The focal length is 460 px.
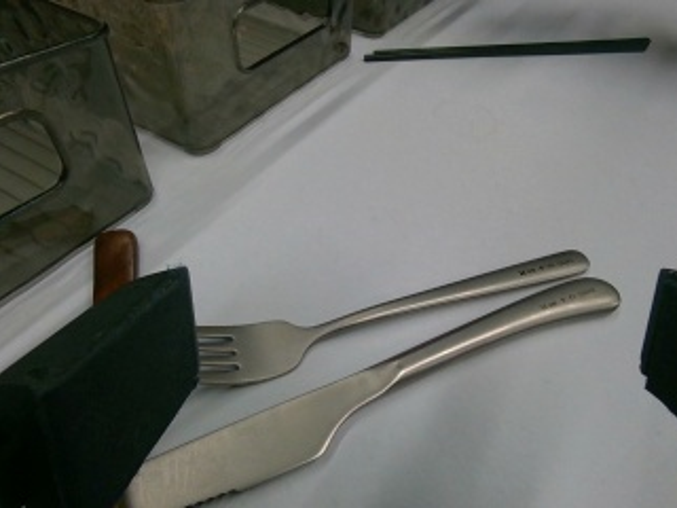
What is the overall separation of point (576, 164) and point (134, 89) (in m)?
0.24

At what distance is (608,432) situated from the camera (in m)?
0.15

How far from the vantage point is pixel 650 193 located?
0.778 feet

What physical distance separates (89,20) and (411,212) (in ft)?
0.49

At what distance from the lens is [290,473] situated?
0.14 m

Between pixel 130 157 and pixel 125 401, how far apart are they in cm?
15.5

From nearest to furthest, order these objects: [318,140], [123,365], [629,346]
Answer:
1. [123,365]
2. [629,346]
3. [318,140]

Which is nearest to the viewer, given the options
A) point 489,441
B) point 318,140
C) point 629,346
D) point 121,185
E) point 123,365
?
point 123,365

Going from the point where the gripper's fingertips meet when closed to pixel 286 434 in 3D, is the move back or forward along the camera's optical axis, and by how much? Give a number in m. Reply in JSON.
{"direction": "forward", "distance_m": 0.037}

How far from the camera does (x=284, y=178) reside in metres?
0.23

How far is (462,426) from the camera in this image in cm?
15.3

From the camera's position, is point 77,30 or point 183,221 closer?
point 77,30

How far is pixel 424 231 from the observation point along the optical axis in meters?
0.21

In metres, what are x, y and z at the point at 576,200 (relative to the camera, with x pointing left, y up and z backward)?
(-0.126, 0.029, -0.232)

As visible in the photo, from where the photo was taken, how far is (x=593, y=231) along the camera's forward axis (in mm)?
217

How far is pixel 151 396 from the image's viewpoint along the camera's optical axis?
7.4 cm

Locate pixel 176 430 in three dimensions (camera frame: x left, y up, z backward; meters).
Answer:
(0.051, -0.056, -0.151)

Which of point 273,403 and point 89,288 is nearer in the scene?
point 273,403

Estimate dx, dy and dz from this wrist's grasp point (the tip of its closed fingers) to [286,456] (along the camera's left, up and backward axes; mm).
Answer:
(36, -55, -32)

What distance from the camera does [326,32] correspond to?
285mm

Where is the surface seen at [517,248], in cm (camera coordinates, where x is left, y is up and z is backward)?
(-8.4, 0.2, -20.8)

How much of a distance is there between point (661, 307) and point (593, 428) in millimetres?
99

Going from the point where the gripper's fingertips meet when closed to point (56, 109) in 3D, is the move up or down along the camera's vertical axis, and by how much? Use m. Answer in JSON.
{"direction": "up", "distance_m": 0.057}

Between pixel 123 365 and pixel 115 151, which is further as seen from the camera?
pixel 115 151

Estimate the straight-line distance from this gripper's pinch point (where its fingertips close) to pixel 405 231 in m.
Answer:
0.10

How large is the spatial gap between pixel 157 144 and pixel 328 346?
0.488 ft

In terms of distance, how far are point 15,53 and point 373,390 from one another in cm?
21.3
